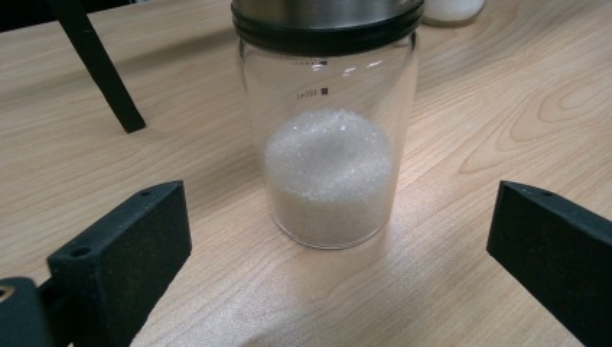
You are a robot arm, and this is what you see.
Estimate the distance from the camera to the spot at pixel [410, 266].
9.7cm
The spot at pixel [74, 57] or the spot at pixel [442, 272], farther from camera?
the spot at pixel [74, 57]
What's the depth of the spot at pixel [514, 286] in this frame?
9.1cm
Checking: how far is the spot at pixel [539, 182] from my camera right now?
11.9cm
Next: the spot at pixel [57, 146] or the spot at pixel [546, 51], which is closer to the camera?
the spot at pixel [57, 146]
The spot at pixel [410, 266] from the spot at pixel [442, 272], distance?
0.9cm
